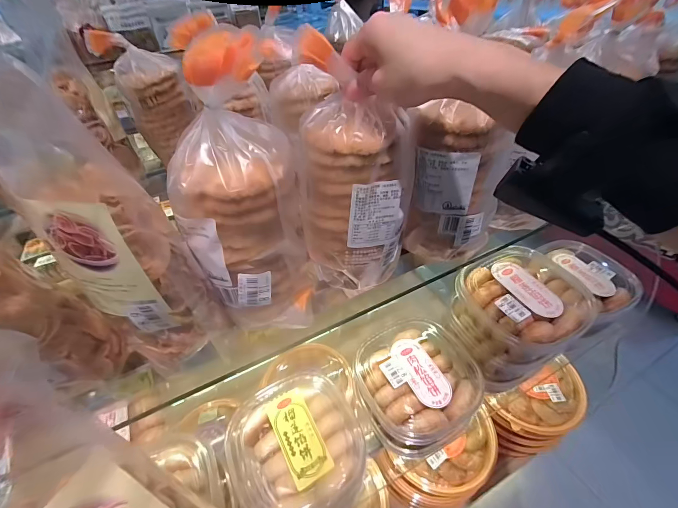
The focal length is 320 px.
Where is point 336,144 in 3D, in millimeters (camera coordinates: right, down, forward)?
(-2, -91, 263)

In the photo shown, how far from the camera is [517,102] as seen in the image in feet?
0.601

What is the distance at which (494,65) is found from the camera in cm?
18.4

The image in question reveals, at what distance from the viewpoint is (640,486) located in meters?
1.124

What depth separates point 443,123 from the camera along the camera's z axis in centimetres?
29.3

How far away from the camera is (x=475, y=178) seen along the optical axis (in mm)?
314

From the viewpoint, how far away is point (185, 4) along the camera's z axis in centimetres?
162.6

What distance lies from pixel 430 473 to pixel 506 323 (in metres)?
0.395

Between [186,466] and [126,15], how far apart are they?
2015 millimetres

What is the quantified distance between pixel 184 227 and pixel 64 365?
134mm

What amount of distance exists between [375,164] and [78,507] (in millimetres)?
273

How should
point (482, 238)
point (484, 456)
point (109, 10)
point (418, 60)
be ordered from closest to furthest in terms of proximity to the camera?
point (418, 60), point (482, 238), point (484, 456), point (109, 10)

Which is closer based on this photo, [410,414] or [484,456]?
[410,414]

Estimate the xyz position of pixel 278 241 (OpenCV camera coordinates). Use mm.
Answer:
(-51, -11, 271)

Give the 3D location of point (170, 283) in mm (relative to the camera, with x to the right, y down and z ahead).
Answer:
(-122, 21, 229)

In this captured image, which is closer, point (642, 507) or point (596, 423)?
point (642, 507)

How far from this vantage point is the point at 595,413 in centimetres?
127.2

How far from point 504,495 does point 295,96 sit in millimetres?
1501

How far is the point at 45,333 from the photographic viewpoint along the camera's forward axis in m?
0.219

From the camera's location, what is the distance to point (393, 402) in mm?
443

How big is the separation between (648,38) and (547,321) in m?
0.371

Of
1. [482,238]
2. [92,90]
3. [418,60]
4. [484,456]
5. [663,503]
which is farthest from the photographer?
[663,503]

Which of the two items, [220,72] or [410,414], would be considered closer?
[220,72]
